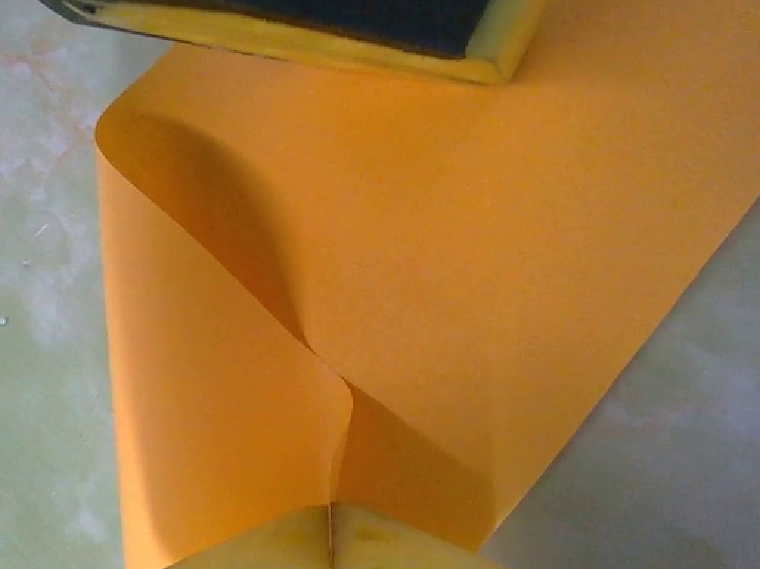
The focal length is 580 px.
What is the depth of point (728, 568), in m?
0.077
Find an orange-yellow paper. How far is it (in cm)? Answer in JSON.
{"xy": [382, 282], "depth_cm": 9.7}
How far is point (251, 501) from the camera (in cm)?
9.9
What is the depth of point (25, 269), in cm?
12.6
